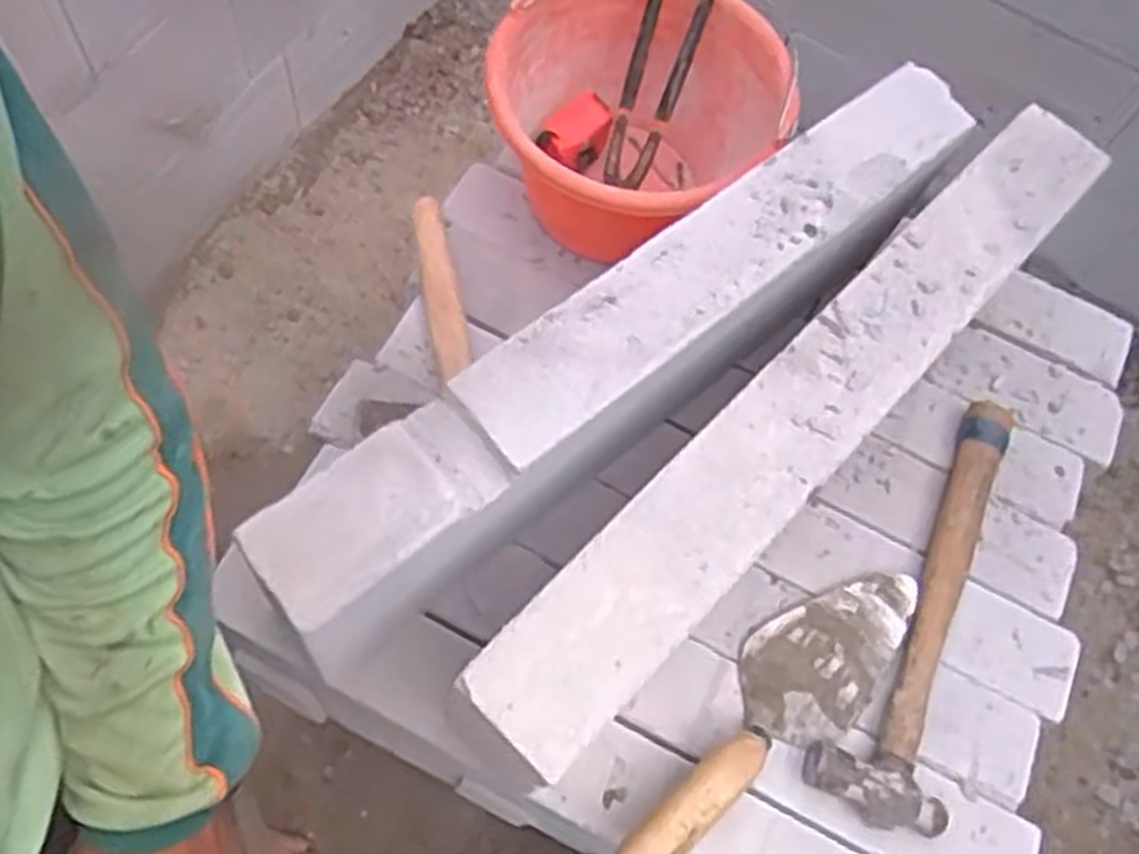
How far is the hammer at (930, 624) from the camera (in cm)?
76.0
